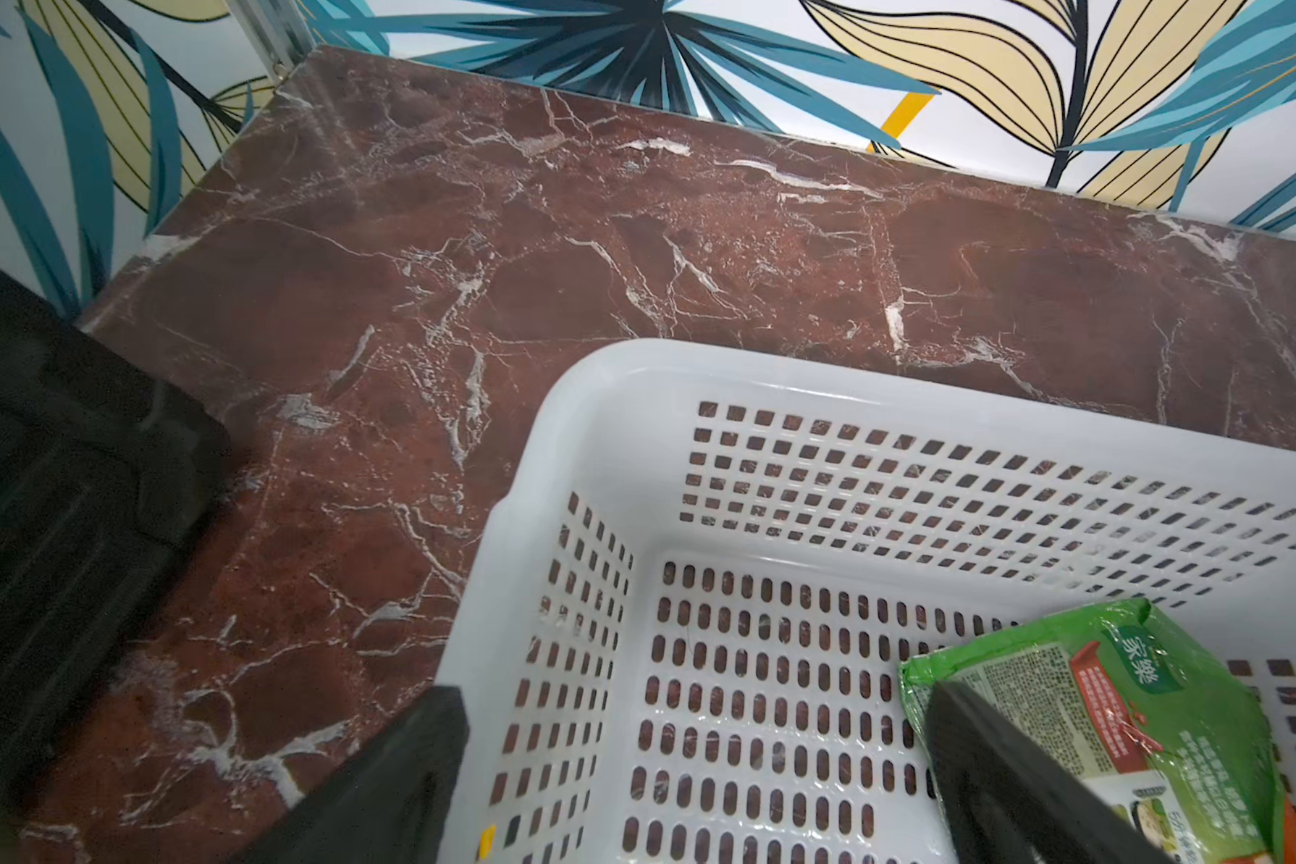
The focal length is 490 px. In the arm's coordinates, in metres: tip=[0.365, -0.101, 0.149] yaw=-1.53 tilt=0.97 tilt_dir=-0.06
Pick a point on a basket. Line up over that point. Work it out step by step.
Basket: pixel (760, 524)
Going straight down, the gripper lands at: (649, 706)
Error right in the image: about 0.046 m
Error up in the image: about 0.069 m
Image right, in the arm's axes = (cos(yaw), sin(yaw)) = (cos(-1.53), sin(-1.53)) = (0.041, -0.999)
Image up, in the arm's axes = (-sin(yaw), cos(yaw)) = (0.999, 0.041)
Move = error right * image right + error up * image up = 0.046 * (0.041, -0.999) + 0.069 * (0.999, 0.041) = (0.071, -0.043) m
New position = tip + move = (0.365, -0.101) + (0.071, -0.043) = (0.436, -0.144) m
Distance to move = sqrt(0.071^2 + (-0.043)^2) = 0.083 m
Already lined up (within 0.02 m)? 0.083 >= 0.02, so no
